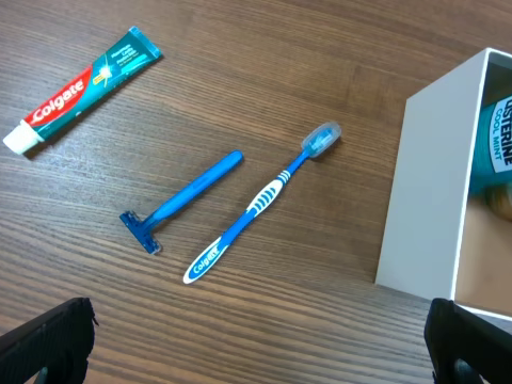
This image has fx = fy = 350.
end effector to the teal toothpaste tube at 134,52 axial (cm) = 24.8
the blue-and-white toothbrush at 323,137 along-axis offset from the jaw tips (cm) = 22.4
lateral correction for the teal toothpaste tube at 134,52 = left
vertical error from the tool axis to the teal toothpaste tube at 134,52, wrist view (cm) = up: 5.0
the blue-and-white toothbrush at 323,137 lateral offset from jaws (cm) = right: 5.5
